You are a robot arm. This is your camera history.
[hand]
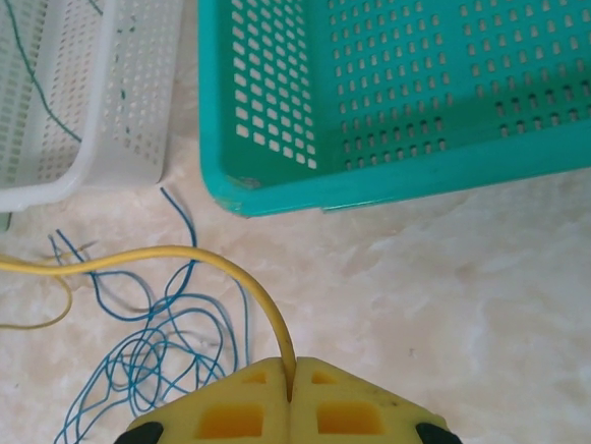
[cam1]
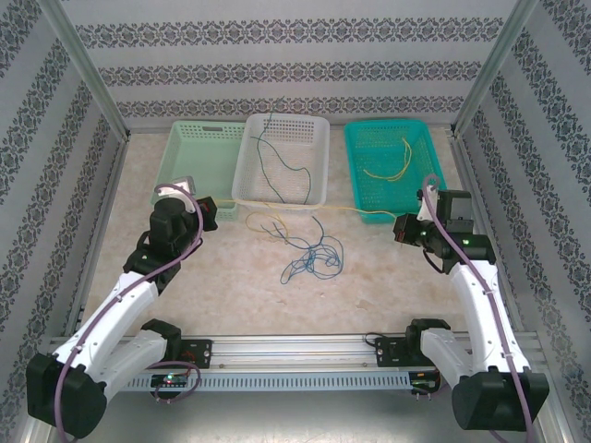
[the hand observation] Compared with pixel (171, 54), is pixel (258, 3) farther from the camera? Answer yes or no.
No.
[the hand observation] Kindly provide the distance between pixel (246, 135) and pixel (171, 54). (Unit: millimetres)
188 millimeters.
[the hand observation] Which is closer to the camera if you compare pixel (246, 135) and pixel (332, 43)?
Pixel (246, 135).
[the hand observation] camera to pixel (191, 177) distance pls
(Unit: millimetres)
341 millimeters.
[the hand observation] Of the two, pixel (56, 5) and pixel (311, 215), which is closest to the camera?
Pixel (311, 215).
